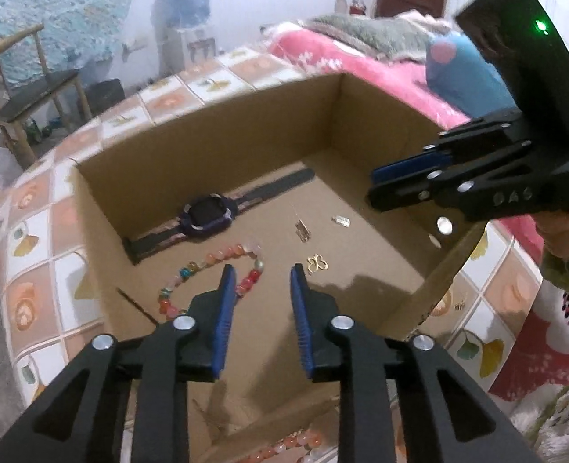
Prompt: Camera-to-tiled table at (41, 278) range? Tell me briefly.
Response: Approximately 20.7 centimetres.

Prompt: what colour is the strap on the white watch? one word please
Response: black

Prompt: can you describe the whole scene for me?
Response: an open cardboard box sits on a patterned tile surface, with a watch, a colourful beaded bracelet and a few tiny metal pieces inside. black gripper fingers reach in from the bottom, and another black robot arm comes in from the right. there's pink fabric and a chair in the background.

Prompt: Is the open cardboard box at (217, 120) located more distant from the camera compared to the point at (341, 220)?
Response: no

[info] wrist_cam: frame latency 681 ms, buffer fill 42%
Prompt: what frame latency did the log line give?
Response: the frame latency was 681 ms.

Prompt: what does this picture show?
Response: it shows a cardboard box with a watch, a beaded bracelet and some tiny metal bits in it, with black robot grippers around it.

Prompt: Estimate, in the real 3D scene, the distance from point (52, 245) to the tiled table at (41, 278). Tell me briefly.
Response: Estimated: 4.5 centimetres.

Prompt: Can you tell how far the point at (300, 229) is from the camera? Answer in a sentence.
Response: That's 27.1 centimetres.

